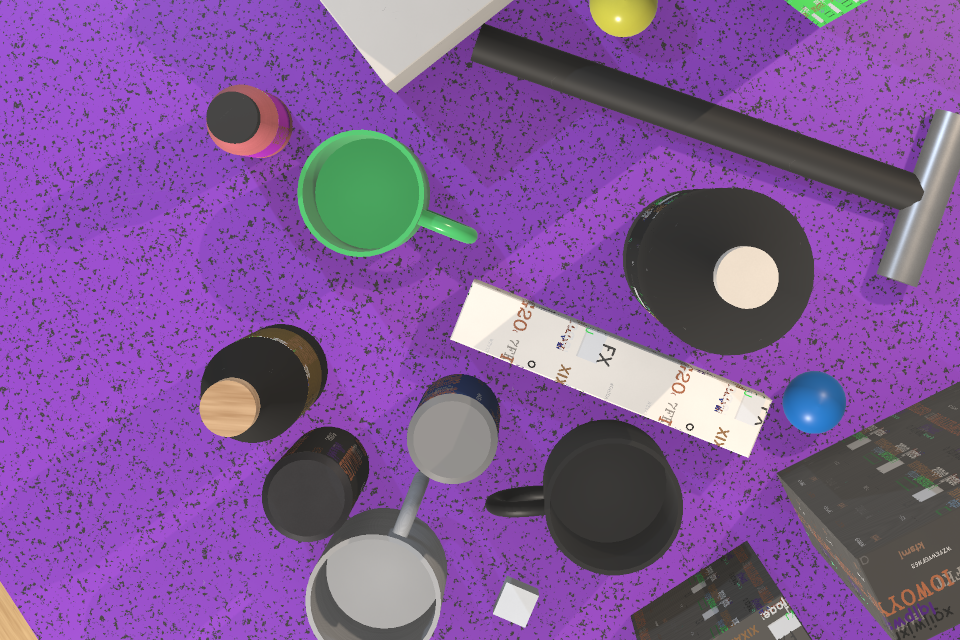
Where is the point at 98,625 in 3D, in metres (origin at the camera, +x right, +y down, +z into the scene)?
(-0.250, 0.200, 1.266)

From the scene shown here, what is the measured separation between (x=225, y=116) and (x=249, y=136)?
1.8 cm

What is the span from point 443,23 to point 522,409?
10.26 inches

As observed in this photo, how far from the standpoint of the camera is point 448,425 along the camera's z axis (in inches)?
44.02

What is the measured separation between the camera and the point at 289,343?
1.152m

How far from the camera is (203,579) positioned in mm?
1263

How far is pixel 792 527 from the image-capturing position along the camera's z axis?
1252mm

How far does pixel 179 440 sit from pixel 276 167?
0.618ft

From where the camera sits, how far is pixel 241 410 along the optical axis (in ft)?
3.354

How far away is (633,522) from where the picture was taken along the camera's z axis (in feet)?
4.102

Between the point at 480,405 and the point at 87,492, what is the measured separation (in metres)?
0.299

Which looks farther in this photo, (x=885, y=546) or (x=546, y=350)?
(x=546, y=350)

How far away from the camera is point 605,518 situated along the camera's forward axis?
1250 millimetres

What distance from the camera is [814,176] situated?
121.8 cm

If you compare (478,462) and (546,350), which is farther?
(546,350)

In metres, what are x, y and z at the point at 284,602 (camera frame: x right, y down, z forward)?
(-0.128, 0.185, 1.262)

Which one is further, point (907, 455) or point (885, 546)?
point (907, 455)

